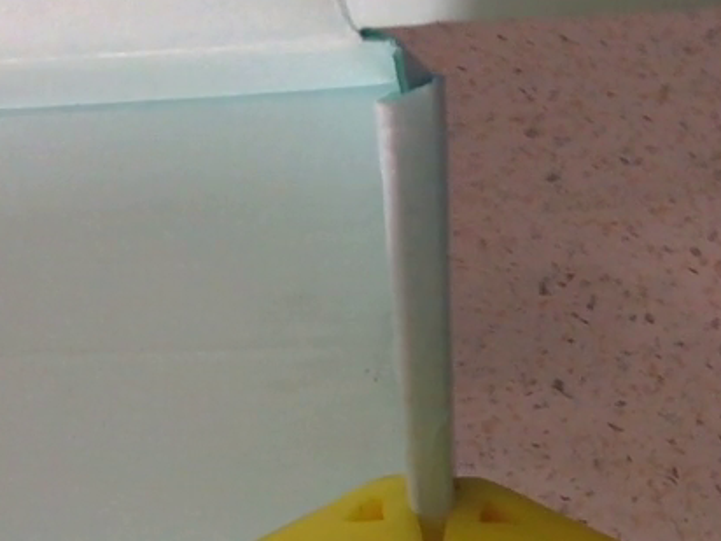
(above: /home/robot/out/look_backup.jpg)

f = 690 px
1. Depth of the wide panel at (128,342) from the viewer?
Estimated at 12.3 cm.
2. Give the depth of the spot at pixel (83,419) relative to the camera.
About 12.9 cm.
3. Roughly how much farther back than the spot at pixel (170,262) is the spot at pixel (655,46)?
Just about 9.5 cm.
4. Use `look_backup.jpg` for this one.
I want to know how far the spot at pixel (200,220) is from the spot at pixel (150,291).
My estimate is 1.6 cm.
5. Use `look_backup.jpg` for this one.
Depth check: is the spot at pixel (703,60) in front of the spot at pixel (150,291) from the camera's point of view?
Nope.
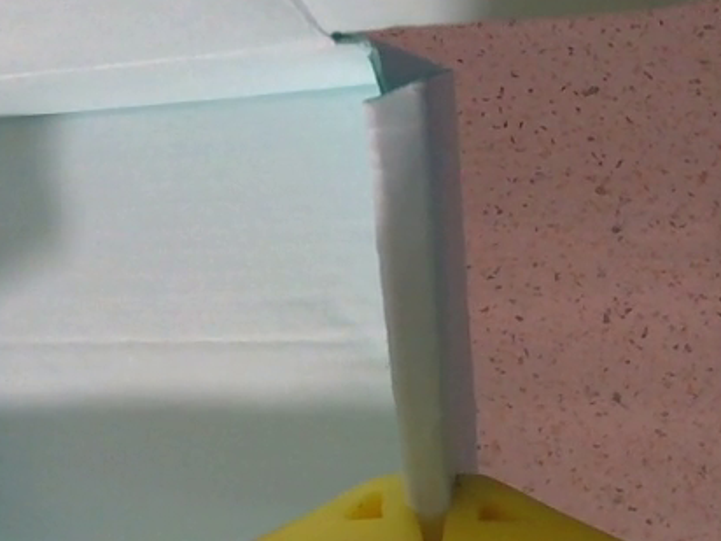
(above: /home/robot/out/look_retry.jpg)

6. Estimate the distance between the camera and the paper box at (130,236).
15.7 cm, roughly.
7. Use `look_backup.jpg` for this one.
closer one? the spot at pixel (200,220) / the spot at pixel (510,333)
The spot at pixel (200,220), I think.
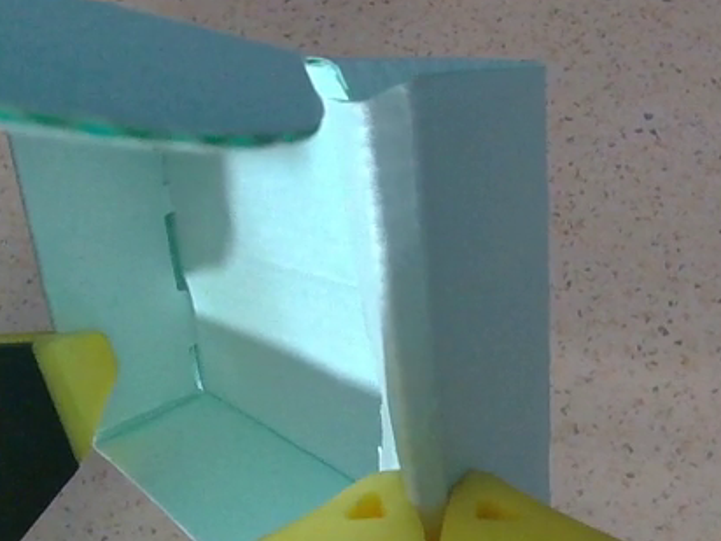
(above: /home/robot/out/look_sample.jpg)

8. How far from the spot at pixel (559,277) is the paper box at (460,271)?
I get 23.1 cm.
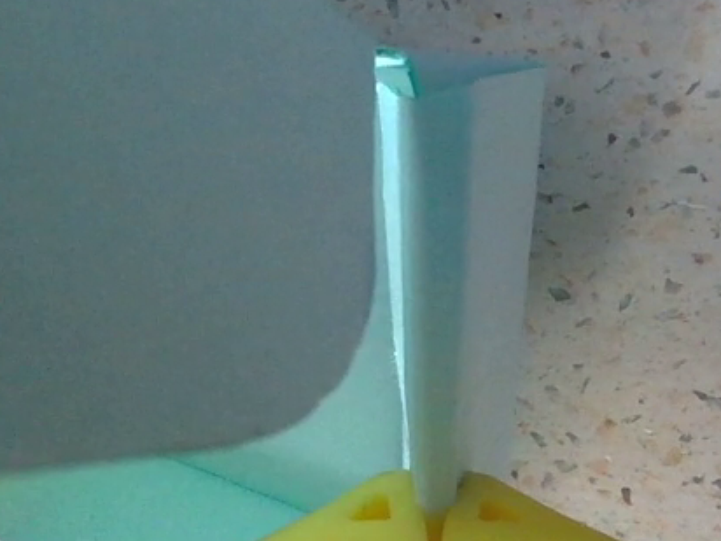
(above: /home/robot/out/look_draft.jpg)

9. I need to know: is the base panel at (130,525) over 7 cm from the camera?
Yep.
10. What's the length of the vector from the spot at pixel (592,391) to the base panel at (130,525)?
roughly 11.3 cm
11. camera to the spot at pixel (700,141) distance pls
That's 11.8 cm.
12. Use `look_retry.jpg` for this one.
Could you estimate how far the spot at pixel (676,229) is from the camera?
Looks like 27.0 cm.
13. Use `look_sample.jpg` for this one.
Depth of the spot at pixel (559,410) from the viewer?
It's about 28.3 cm away.
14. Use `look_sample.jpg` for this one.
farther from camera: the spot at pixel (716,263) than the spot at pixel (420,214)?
Yep.
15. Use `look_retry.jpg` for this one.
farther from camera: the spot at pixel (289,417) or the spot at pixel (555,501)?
I think the spot at pixel (555,501).
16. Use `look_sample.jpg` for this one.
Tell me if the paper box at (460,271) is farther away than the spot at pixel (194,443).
Nope.
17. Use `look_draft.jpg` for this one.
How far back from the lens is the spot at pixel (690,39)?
Depth: 11.7 cm.
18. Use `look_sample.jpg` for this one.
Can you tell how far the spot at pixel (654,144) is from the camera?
Its depth is about 31.0 cm.
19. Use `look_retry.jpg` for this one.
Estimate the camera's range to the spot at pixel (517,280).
Close to 27.2 cm.
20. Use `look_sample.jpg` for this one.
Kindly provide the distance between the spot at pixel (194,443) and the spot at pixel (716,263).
I'd say 22.4 cm.
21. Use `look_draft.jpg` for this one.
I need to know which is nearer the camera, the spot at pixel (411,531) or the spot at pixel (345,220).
The spot at pixel (411,531) is the nearer one.
